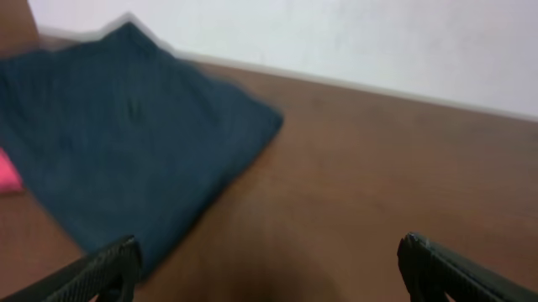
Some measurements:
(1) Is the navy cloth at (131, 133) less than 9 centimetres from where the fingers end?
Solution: no
